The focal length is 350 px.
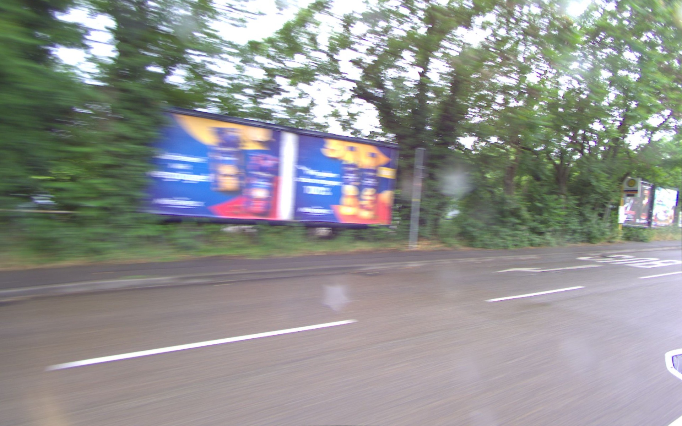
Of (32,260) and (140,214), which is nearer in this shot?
(32,260)

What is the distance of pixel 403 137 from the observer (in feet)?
39.2

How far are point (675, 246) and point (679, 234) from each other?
7916 millimetres

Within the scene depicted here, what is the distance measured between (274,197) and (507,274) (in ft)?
21.7

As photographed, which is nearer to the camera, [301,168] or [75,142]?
[75,142]

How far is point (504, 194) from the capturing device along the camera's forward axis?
46.8ft

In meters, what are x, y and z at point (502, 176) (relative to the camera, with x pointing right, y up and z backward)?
(6.83, 1.60, -15.08)

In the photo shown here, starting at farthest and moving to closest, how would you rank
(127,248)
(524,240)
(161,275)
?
(524,240)
(127,248)
(161,275)

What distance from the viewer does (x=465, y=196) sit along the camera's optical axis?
48.2 feet

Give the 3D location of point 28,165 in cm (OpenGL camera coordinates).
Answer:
(-670, 102, -743)

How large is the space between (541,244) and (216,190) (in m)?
12.9

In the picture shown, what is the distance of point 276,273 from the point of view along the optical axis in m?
7.71

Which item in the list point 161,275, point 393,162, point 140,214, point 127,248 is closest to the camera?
point 161,275

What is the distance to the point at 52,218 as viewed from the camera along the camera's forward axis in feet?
24.6

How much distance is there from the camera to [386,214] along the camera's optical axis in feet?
40.0

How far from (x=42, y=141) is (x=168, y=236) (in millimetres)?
3277

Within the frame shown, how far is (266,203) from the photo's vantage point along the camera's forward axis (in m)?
10.3

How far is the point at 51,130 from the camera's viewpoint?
27.0ft

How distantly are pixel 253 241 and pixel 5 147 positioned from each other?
548cm

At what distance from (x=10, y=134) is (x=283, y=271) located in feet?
19.9

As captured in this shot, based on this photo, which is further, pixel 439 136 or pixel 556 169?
pixel 556 169

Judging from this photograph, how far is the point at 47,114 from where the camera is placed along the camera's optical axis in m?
7.90

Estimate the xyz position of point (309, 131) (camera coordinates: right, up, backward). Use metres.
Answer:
(-1.05, 2.45, -10.67)
